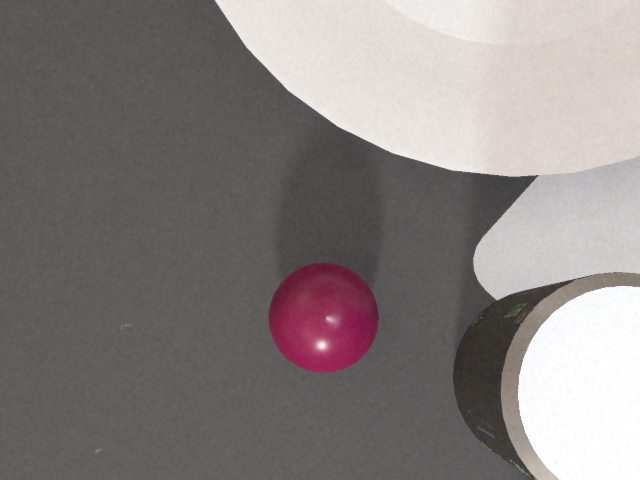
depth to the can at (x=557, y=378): 29.9 cm.
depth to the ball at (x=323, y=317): 38.2 cm.
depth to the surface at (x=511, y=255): 42.4 cm.
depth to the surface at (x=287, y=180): 42.7 cm.
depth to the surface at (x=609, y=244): 42.4 cm.
